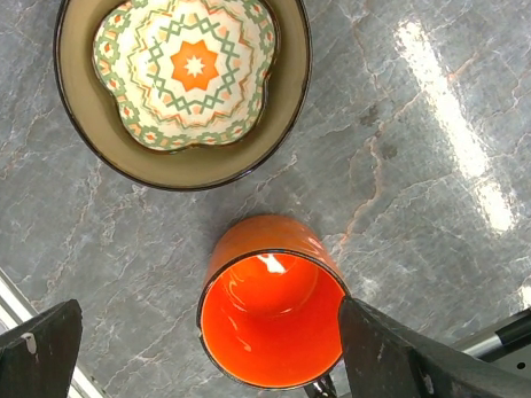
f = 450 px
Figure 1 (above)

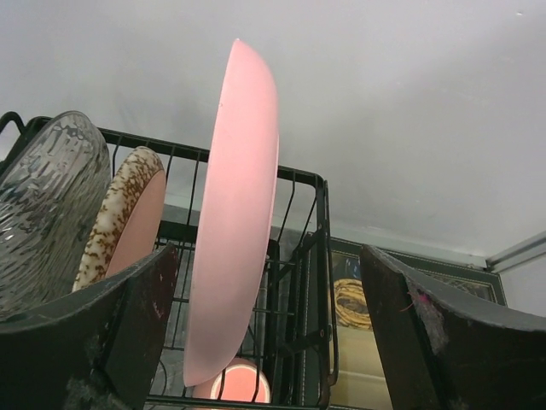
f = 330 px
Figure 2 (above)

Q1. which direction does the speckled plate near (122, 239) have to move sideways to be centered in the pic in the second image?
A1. Right.

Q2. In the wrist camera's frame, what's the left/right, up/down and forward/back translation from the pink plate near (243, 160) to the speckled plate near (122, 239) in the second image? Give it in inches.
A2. Left: 3.0 in, then down: 1.5 in, then forward: 2.4 in.

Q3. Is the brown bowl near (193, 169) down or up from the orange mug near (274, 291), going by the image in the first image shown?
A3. Up.

